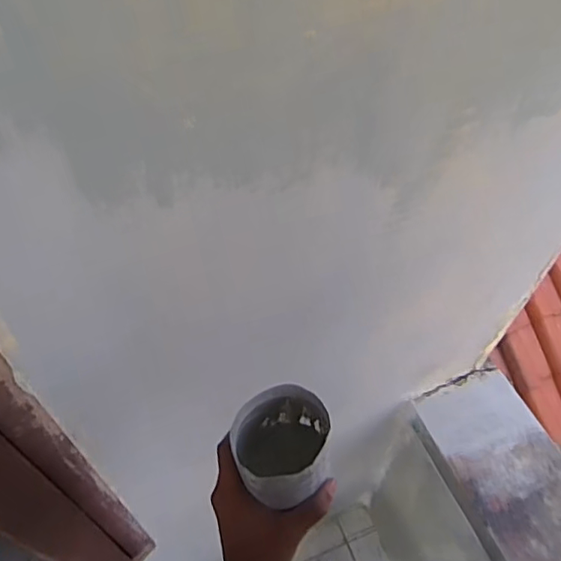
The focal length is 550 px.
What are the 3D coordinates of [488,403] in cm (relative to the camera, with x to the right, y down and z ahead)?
(45.2, 26.7, 122.9)

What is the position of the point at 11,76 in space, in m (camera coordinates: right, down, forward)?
(-0.158, -0.120, 0.313)

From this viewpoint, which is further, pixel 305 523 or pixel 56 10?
pixel 305 523

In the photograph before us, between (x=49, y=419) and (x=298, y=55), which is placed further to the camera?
(x=49, y=419)

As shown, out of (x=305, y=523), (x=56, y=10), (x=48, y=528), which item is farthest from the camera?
(x=48, y=528)

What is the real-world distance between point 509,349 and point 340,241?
6.788 ft

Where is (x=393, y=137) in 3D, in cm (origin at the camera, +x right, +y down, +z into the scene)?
(10.5, -13.4, 51.3)

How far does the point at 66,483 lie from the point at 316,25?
23.01 inches

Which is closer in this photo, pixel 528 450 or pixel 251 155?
pixel 251 155

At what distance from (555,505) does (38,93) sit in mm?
1181

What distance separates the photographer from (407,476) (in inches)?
60.23

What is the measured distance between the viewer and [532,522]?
3.597ft

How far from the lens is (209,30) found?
1.116 ft

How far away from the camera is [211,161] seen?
0.440 meters

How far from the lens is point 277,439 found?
1.883 ft

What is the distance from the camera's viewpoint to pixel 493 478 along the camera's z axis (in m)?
1.136

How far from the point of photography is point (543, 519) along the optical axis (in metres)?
1.100

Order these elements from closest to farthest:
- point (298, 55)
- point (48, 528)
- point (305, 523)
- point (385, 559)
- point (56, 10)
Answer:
point (56, 10)
point (298, 55)
point (305, 523)
point (48, 528)
point (385, 559)

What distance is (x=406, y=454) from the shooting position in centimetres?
147.0

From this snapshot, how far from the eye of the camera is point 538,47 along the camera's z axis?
49.9 centimetres

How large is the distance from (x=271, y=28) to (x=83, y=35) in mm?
123

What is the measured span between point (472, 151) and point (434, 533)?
1.282 m

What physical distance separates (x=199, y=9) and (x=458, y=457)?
3.448ft
